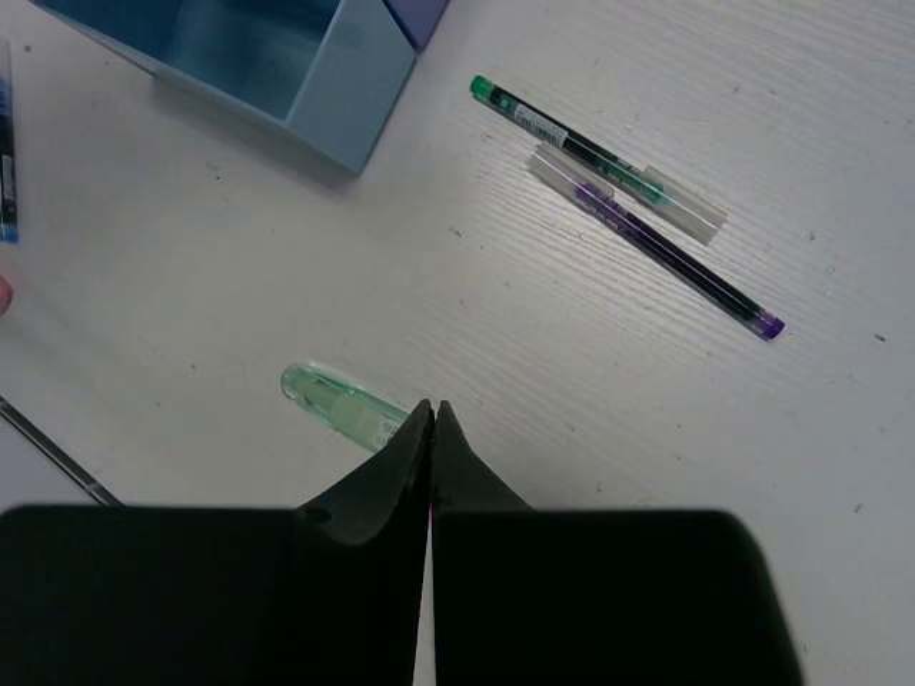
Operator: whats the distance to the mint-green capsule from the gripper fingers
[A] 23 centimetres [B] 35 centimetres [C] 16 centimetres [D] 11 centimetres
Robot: C
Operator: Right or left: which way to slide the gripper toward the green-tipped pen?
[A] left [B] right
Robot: B
